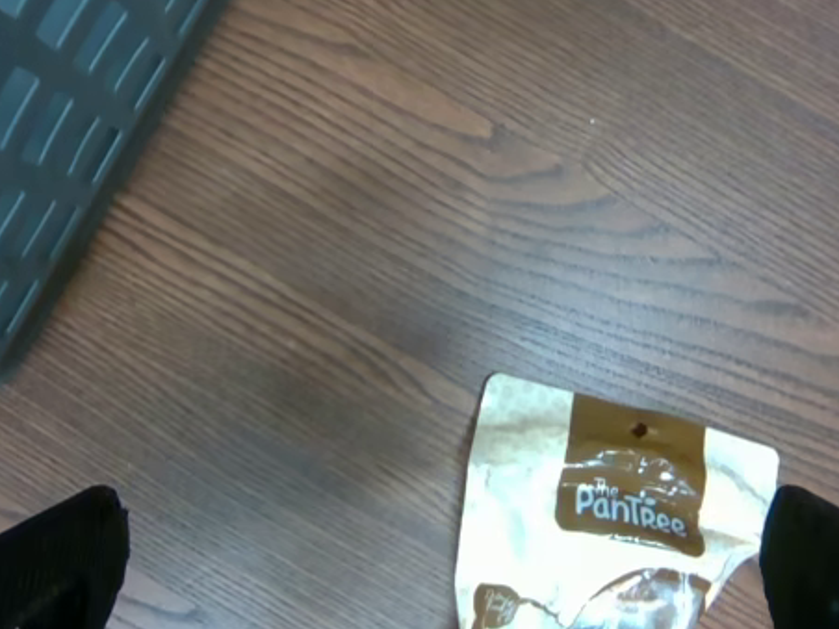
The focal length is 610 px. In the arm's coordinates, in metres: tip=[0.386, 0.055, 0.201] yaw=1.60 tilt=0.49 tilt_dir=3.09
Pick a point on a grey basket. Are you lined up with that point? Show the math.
Grey basket: at (13, 67)
Where the gripper would land: (414, 388)
Gap right in the picture ≈ -0.118 m
Gap up in the picture ≈ 0.104 m
Picture right, in the arm's axes = (cos(yaw), sin(yaw)) = (cos(1.60), sin(1.60)) = (-0.029, 1.000)
Picture up, in the arm's axes = (-sin(yaw), cos(yaw)) = (-1.000, -0.029)
Move = gap right · picture right + gap up · picture up = -0.118 · (-0.029, 1.000) + 0.104 · (-1.000, -0.029) = (-0.101, -0.121) m
Goal = tip + move = (0.386, 0.055) + (-0.101, -0.121) = (0.285, -0.066) m
Distance to move = √((-0.101)² + (-0.121)²) = 0.158 m
Lined up (within 0.02 m)? 0.158 ≥ 0.02, so no
